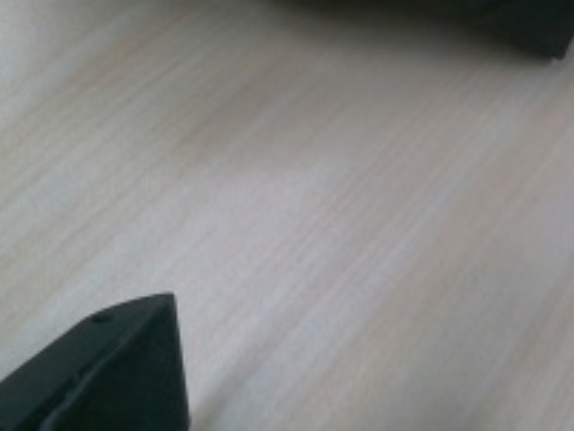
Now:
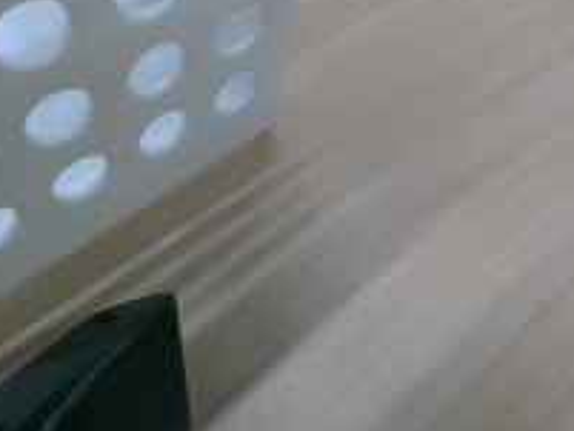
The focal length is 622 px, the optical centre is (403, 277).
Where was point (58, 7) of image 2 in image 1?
out of view
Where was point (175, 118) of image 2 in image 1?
out of view
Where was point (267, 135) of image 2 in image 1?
out of view
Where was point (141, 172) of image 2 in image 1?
out of view
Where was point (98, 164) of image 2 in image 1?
out of view
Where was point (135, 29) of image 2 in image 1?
out of view
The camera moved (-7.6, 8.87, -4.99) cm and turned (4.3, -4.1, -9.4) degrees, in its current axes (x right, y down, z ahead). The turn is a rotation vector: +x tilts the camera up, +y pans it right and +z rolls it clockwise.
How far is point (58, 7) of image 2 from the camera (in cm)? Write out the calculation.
Match in image 1: out of view, so can't triangulate
Depth ≈ 6.9 cm
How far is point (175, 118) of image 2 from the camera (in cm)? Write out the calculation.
Match in image 1: out of view, so can't triangulate
Depth ≈ 10.3 cm
